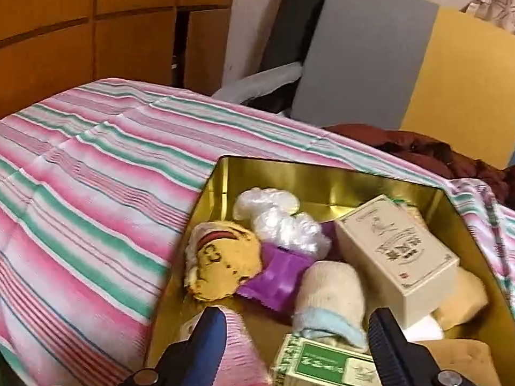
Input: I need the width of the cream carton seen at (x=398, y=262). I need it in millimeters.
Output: 65 millimeters
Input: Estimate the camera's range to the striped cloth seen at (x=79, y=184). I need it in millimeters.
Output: 352 millimeters
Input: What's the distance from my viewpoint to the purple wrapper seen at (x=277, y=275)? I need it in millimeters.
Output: 254 millimeters
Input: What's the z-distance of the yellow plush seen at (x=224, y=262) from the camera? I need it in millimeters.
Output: 235 millimeters
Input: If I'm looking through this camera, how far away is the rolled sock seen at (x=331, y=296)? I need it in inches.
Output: 8.8 inches
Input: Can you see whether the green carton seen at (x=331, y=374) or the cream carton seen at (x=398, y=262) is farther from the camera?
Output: the cream carton
